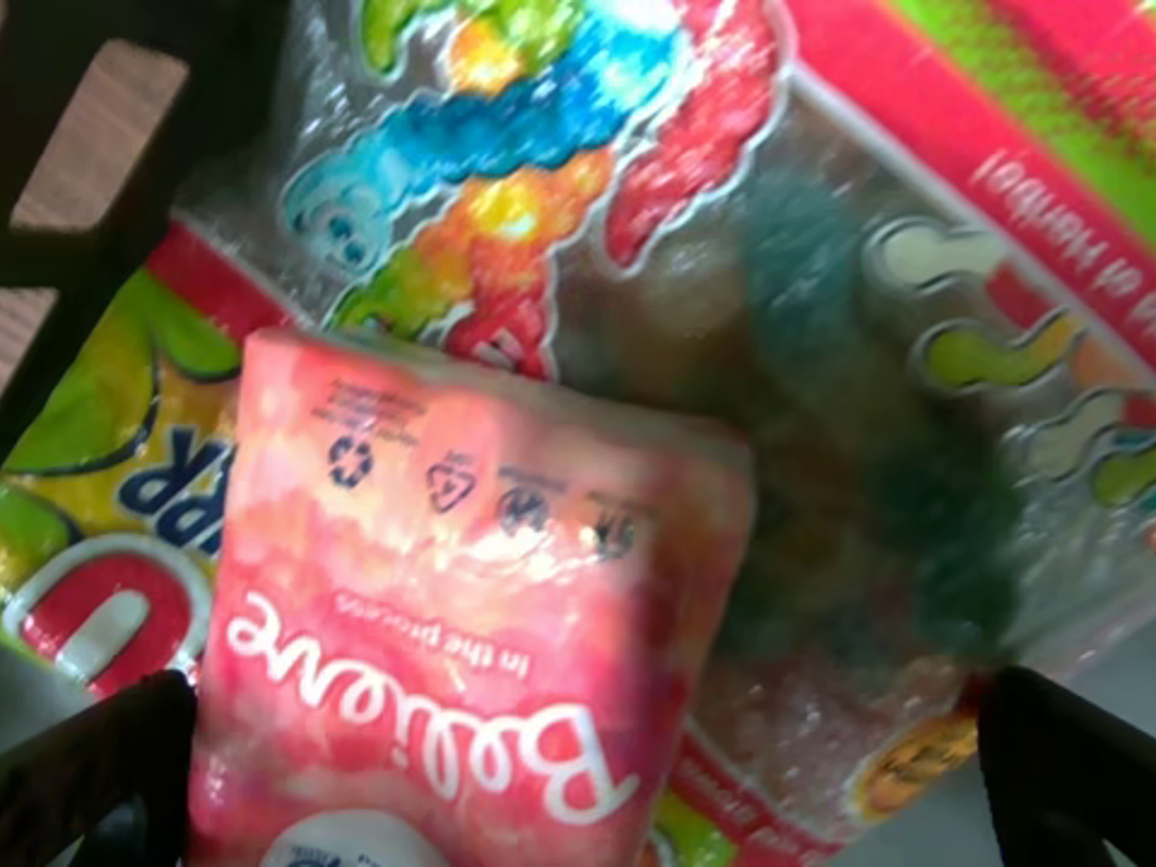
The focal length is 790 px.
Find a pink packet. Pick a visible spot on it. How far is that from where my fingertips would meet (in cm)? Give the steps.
Where the fingertips would meet: at (589, 711), depth ≈ 9.5 cm
Pink packet: at (490, 521), depth ≈ 7.4 cm
Forward = object depth - fingertip depth = 7.4 - 9.5 = -2.1 cm
Right of the fingertips ≈ -0.9 cm
Down from the fingertips ≈ -2.6 cm
Total distance = √(forward² + right² + down²) = √((-2.1)² + (-0.9)² + (-2.6)²) = 3.5 cm
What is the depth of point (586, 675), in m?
0.074
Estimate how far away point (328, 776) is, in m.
0.081
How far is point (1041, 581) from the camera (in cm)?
9.1
